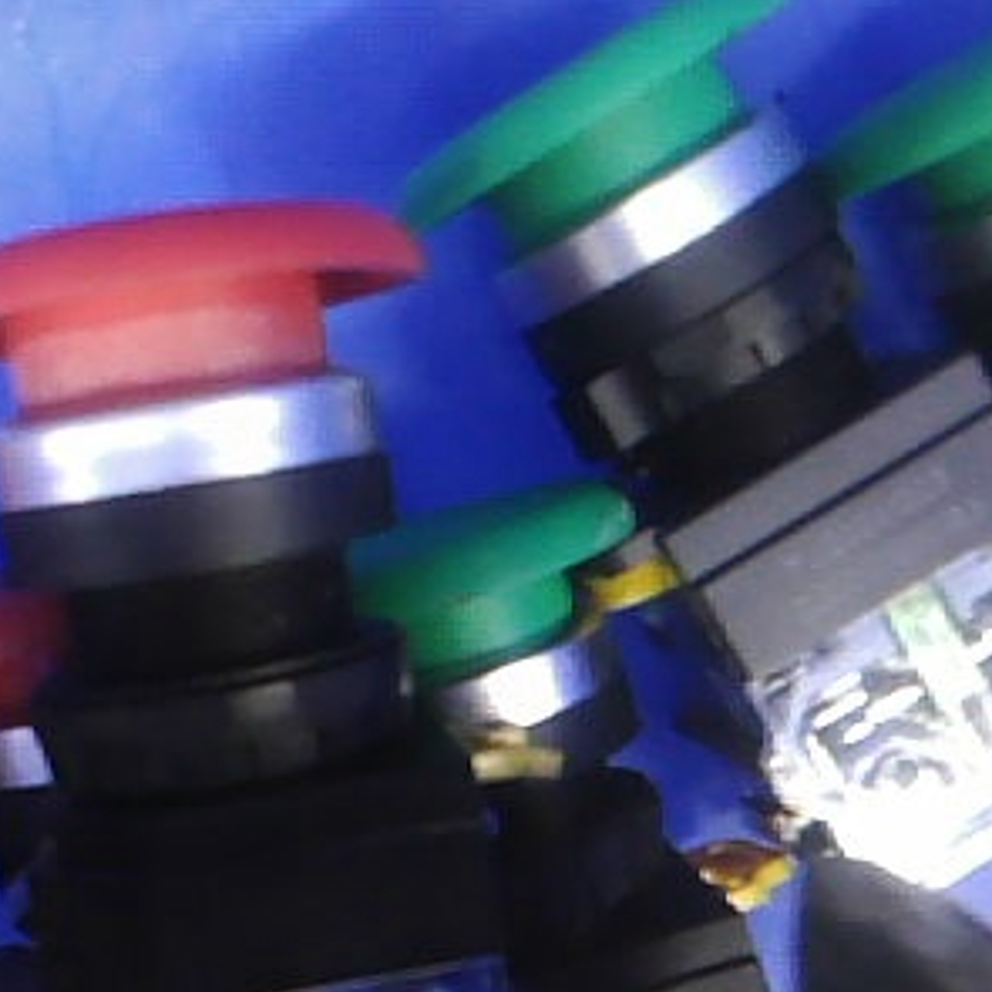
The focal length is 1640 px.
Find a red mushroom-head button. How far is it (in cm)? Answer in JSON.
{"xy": [200, 300], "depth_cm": 10.9}
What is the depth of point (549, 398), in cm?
16.6
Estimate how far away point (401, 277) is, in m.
0.116
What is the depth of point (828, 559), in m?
0.143
